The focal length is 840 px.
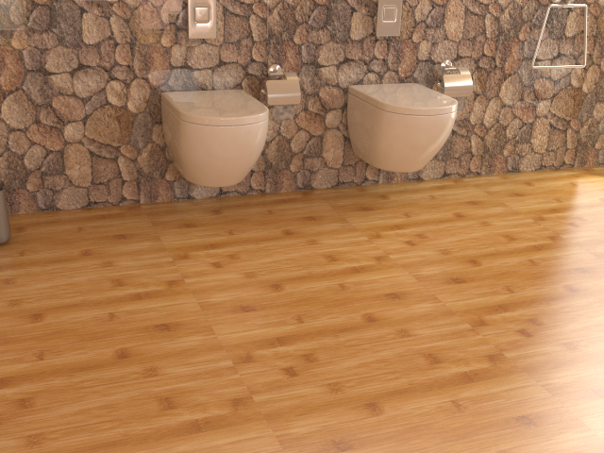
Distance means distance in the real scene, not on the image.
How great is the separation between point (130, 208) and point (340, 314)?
52.9 inches

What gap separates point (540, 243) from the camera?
3543 millimetres

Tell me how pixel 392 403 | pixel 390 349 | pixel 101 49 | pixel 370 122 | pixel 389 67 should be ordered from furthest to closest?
pixel 389 67 > pixel 370 122 > pixel 101 49 > pixel 390 349 > pixel 392 403

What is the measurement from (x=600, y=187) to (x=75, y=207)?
8.61 ft

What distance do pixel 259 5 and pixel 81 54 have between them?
2.57 ft

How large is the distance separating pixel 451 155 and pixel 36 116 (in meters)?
2.02

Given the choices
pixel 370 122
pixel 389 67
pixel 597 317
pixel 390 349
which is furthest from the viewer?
pixel 389 67

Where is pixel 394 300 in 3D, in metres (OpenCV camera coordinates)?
(0.33, 0.26, 2.97)

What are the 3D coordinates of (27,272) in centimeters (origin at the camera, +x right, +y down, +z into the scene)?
(-101, 17, 309)

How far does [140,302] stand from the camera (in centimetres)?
289

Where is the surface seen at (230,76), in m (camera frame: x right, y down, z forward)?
(-0.31, -0.66, 3.75)

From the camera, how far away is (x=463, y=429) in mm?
2230

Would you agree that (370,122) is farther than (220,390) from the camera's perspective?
Yes

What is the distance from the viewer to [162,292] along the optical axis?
2.97 m

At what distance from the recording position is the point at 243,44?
372 cm

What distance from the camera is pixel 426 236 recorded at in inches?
141

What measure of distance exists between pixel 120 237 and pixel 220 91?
797mm

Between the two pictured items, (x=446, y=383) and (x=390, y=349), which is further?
(x=390, y=349)

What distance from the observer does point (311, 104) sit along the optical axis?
3.93 metres

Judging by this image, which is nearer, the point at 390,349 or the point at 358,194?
the point at 390,349

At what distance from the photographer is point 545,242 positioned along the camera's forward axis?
140 inches

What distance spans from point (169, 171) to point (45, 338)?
133 centimetres

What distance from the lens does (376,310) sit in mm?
2896
